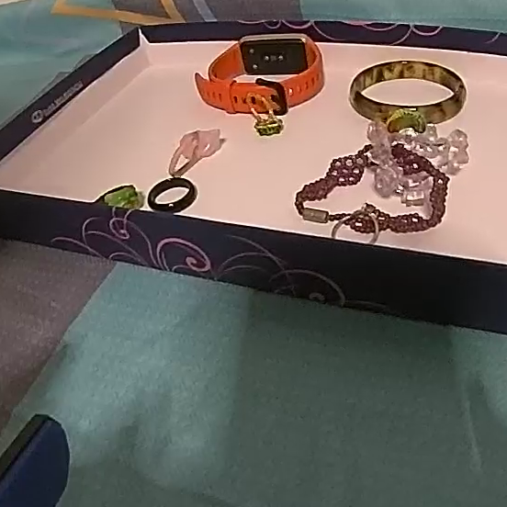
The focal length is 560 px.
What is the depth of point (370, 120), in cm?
27.9
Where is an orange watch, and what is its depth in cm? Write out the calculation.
Position in the image: (262, 56)
Opposite edges: (195, 83), (322, 70)
Size in pixels = sqrt((322 - 195)^2 + (83 - 70)^2) = 128 px
Real size ≈ 7.1 cm
Depth = focal length * real size / size in pixels = 560 * 7.1 / 128 = 31.1 cm
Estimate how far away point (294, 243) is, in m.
0.179
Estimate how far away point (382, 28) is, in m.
0.304
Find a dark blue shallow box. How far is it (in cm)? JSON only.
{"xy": [134, 89], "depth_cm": 34.7}
